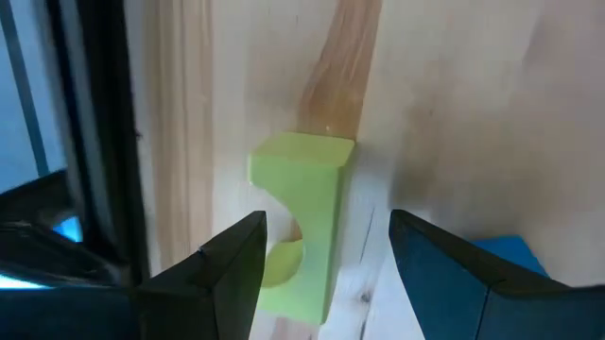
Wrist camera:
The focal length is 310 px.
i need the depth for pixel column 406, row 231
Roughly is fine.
Pixel column 406, row 231 sits 9 cm from the camera.
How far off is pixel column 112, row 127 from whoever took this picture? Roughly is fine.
In this image, the depth of pixel column 112, row 127 is roughly 12 cm.
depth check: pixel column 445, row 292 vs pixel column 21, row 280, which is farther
When pixel column 445, row 292 and pixel column 21, row 280 are compared by camera distance, the farther is pixel column 21, row 280.
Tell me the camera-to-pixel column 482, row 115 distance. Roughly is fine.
Seen from the camera, pixel column 482, row 115 lies at a depth of 10 cm.
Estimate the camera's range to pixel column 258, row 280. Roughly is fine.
The distance between the lens and pixel column 258, row 280 is 9 cm.
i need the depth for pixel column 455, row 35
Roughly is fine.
Pixel column 455, row 35 sits 9 cm from the camera.
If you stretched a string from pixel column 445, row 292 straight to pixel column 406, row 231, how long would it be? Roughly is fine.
The vector from pixel column 445, row 292 to pixel column 406, row 231 has a length of 2 cm.
